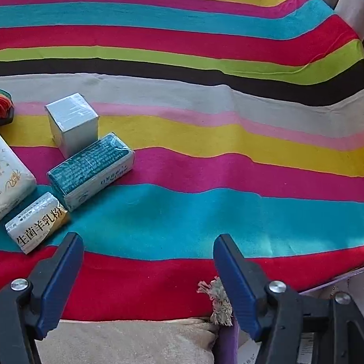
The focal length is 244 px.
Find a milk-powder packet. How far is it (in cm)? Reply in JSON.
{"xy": [37, 222], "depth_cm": 15.7}
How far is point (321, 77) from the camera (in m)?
0.32
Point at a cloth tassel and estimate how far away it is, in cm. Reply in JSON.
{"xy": [216, 298], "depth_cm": 15.6}
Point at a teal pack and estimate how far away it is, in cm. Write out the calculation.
Pixel: (89, 170)
Edge pixels: (79, 151), (105, 188)
Size in pixels = √((105 - 79)² + (188 - 151)²) = 45 px
Physical size ≈ 3.6 cm
Distance = focal length × physical size / size in pixels = 244 × 3.6 / 45 = 19.5 cm
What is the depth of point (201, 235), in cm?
19.1
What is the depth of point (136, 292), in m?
0.16
